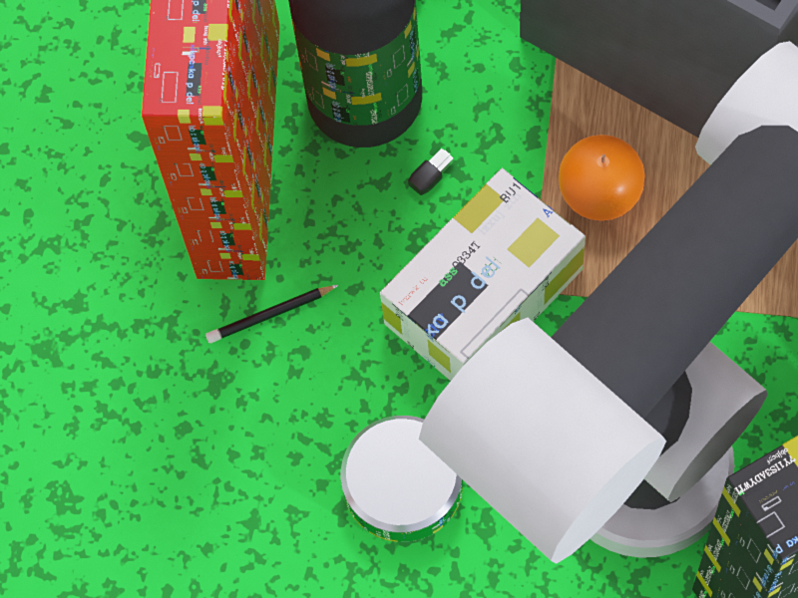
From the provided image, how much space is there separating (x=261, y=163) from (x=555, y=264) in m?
0.23

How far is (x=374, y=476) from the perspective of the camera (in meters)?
1.64

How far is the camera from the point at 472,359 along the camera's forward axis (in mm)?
1294

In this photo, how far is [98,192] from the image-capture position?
5.781 feet

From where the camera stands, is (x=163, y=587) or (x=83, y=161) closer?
(x=163, y=587)

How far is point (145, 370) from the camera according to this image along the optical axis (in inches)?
67.34

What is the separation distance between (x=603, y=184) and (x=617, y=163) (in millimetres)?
19

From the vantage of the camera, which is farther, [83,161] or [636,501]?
[83,161]

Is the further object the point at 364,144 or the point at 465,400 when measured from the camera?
the point at 364,144

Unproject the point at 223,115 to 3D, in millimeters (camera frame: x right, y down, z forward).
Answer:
(-110, -116, 1477)

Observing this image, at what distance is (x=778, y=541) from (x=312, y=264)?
49.6 cm

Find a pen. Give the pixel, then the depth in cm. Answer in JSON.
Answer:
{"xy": [267, 313], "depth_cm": 171.4}

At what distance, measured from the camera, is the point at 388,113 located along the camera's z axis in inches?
67.74

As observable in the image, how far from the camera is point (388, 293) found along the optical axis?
1.65 meters

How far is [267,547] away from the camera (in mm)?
1659

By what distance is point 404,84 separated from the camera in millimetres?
1699

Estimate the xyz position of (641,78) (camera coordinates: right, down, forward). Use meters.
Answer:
(0.178, -0.162, 1.726)

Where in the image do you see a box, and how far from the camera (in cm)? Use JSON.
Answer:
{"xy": [483, 274], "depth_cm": 165.3}

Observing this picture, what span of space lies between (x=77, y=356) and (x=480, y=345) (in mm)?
303
